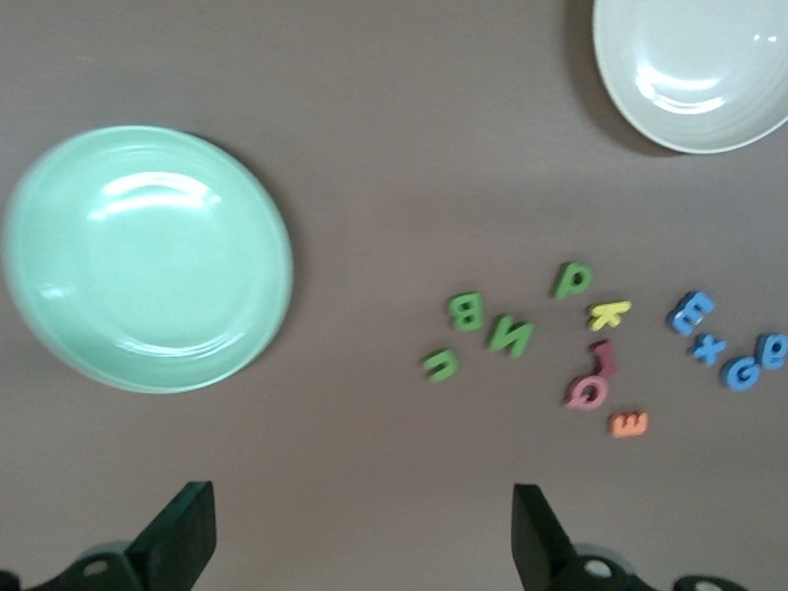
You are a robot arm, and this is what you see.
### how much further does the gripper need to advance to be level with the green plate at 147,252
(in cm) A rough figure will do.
Around 24 cm.

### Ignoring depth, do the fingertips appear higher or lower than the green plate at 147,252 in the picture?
Lower.

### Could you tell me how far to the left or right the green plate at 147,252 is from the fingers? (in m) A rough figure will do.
Left: 0.18 m.

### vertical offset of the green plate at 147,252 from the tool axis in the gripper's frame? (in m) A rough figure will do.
Up: 0.09 m.

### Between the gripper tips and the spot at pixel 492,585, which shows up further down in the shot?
The spot at pixel 492,585.

